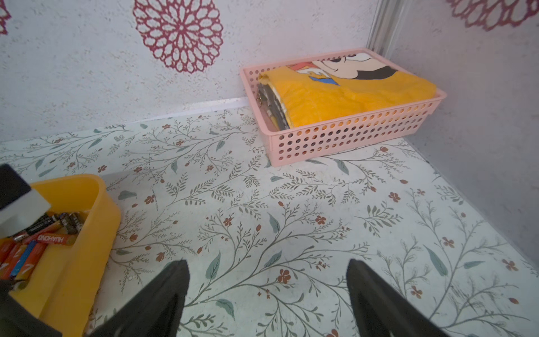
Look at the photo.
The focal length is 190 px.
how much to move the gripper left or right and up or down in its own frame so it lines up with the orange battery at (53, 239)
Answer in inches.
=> left 11.8 in, then down 4.5 in
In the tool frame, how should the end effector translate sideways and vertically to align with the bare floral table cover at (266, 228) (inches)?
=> left 0.1 in, then down 4.5 in
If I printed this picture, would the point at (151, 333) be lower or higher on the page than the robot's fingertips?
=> lower
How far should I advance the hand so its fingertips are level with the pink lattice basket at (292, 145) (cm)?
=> around 23.6 cm
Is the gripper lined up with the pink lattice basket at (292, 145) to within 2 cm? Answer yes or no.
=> no
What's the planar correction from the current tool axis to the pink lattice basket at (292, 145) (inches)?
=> right 1.6 in, then down 1.0 in
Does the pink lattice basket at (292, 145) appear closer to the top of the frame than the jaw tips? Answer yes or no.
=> yes
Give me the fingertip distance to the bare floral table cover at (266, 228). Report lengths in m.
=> around 0.184 m
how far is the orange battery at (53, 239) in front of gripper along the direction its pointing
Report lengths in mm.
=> around 126 mm
